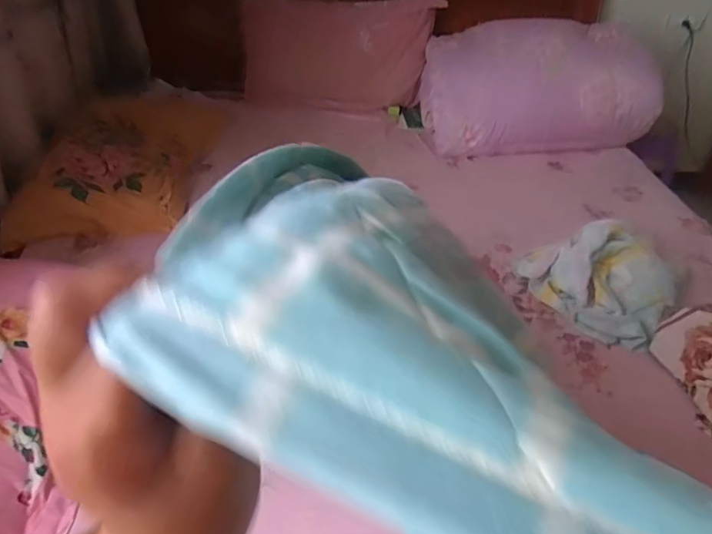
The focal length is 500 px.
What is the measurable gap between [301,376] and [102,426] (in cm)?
6.0

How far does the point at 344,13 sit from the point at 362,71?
0.635 ft

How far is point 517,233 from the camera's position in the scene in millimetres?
1302

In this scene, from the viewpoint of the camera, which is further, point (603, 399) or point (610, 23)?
point (610, 23)

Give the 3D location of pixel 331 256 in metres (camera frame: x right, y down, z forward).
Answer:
(-0.008, -0.004, 0.162)

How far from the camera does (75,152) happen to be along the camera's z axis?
1203 mm

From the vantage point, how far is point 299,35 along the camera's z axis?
171.4cm

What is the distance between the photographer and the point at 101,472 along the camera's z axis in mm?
148

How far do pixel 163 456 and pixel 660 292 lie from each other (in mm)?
1131

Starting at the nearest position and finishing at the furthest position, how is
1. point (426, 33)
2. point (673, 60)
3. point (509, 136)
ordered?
point (509, 136)
point (426, 33)
point (673, 60)

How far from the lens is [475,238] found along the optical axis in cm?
128.5

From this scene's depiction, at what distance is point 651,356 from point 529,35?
3.599ft

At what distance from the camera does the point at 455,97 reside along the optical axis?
4.880ft

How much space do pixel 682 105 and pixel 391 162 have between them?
4.259ft

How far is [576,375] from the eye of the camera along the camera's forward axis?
94.8 cm

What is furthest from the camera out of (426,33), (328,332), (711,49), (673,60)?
(711,49)

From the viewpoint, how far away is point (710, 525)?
12.2cm

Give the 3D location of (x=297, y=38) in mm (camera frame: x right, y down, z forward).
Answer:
(-201, -786, 1718)

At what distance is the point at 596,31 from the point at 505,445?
1856 mm

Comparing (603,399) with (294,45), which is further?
(294,45)

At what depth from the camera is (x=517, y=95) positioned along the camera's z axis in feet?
4.685

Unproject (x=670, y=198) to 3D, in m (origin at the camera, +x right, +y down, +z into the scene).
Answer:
(0.892, -0.195, 1.408)

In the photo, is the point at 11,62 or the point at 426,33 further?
the point at 426,33
